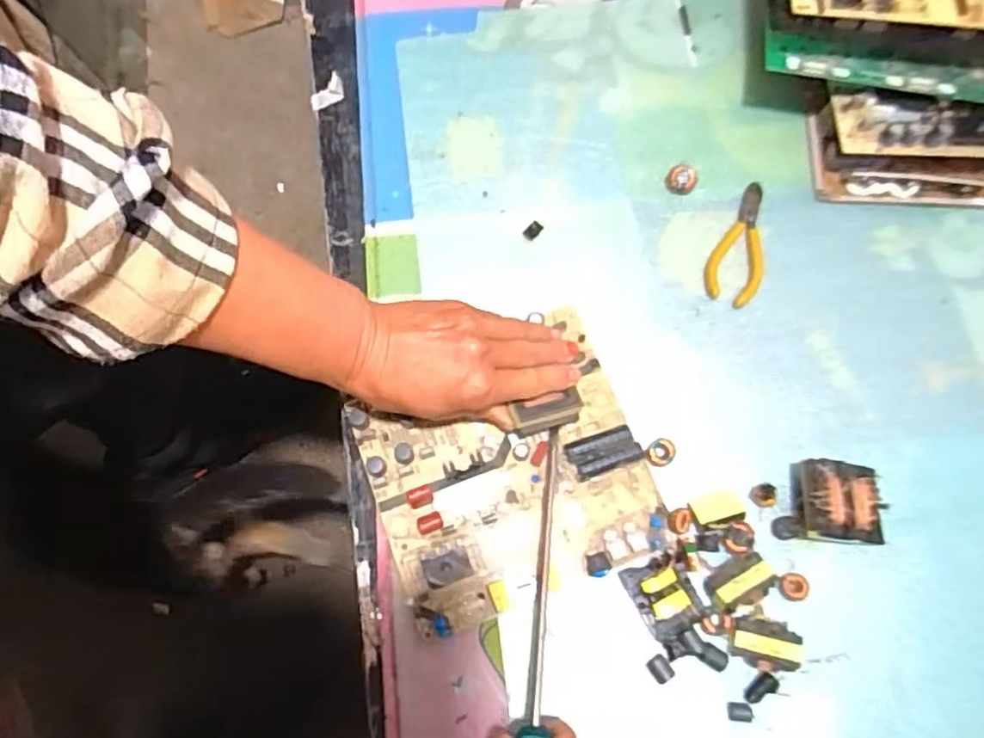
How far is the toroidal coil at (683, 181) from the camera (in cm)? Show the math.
Edges: (664, 180), (698, 180)
Real size ≈ 2.7 cm
Size in the image = 698 - 664 = 34 px
Focal length ≈ 670 px
Depth = focal length × real size / size in the image = 670 × 2.7 / 34 = 53.2 cm
